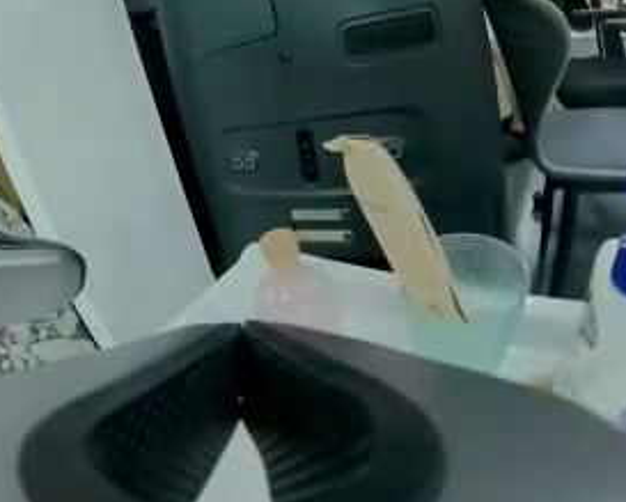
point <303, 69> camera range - 0.428 m
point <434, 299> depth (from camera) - 0.199 m
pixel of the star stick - Star stick not found
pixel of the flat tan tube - <402, 225>
